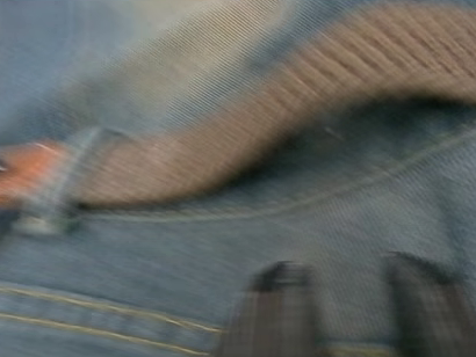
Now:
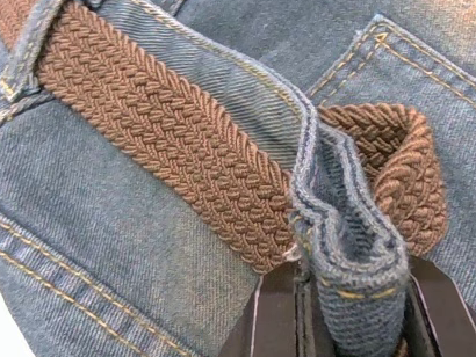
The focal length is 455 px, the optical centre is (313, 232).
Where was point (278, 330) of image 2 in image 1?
moved
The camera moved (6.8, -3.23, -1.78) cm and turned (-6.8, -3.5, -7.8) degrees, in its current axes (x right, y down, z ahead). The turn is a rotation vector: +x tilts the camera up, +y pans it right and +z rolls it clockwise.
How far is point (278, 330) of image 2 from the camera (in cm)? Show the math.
Same point in image 1: it moved, so can't triangulate
Estimated depth: about 6.4 cm
